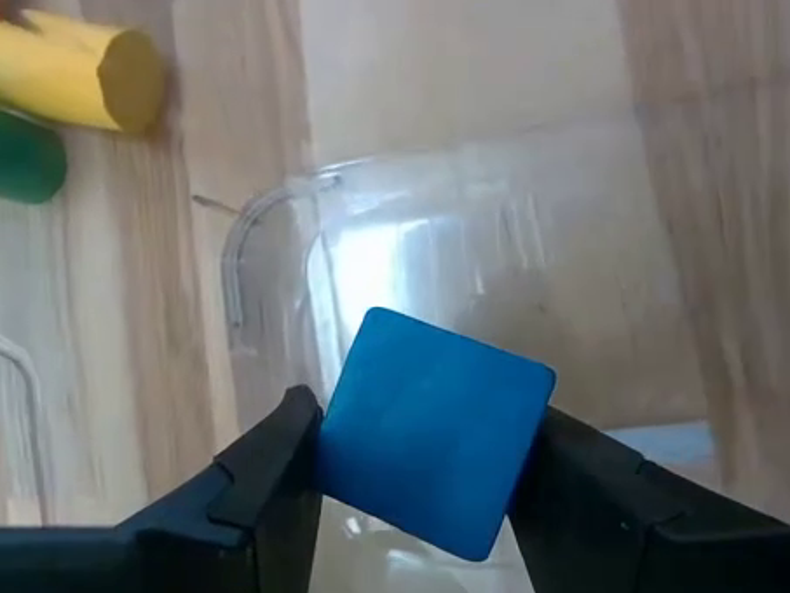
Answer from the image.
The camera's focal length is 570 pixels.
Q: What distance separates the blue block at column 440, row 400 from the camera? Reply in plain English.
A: That's 8.2 cm.
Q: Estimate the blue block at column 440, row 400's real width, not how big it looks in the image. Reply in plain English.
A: Somewhere near 2.9 cm.
